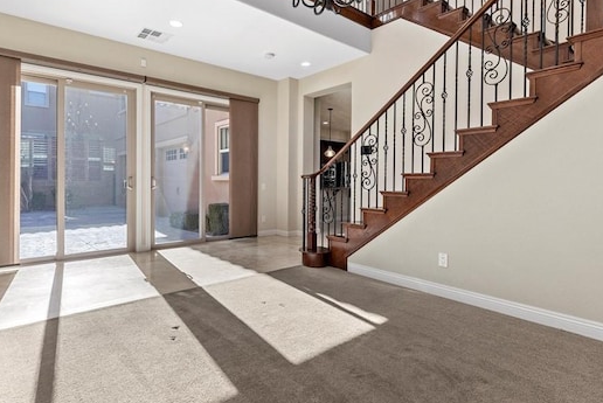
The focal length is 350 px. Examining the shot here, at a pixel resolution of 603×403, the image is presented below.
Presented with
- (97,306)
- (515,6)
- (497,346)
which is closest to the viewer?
(497,346)

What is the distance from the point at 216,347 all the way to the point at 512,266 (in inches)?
93.8

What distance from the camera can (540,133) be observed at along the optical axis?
108 inches

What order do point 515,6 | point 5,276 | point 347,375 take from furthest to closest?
point 515,6, point 5,276, point 347,375

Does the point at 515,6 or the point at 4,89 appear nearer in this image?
the point at 4,89

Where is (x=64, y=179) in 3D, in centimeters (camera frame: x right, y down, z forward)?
(-315, -30, 439)

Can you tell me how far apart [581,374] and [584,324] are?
0.67 m

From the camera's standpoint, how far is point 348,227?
422 cm

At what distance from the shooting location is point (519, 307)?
295 cm

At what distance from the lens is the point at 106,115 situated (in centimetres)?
473

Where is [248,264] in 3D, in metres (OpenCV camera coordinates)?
(-0.69, 0.80, 4.47)

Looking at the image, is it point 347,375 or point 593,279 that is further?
point 593,279

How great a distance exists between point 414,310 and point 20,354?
285 cm

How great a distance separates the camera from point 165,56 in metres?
5.12

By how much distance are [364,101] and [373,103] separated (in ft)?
0.59

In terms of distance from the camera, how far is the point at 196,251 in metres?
5.13

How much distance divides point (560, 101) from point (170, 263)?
4.27 metres

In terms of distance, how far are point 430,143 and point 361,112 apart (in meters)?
1.29

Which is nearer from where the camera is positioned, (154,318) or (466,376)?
(466,376)

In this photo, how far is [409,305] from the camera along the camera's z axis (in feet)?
10.3

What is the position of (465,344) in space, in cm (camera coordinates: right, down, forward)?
(108, 94, 246)

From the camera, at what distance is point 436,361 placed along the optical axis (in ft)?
7.24

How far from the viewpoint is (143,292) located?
130 inches
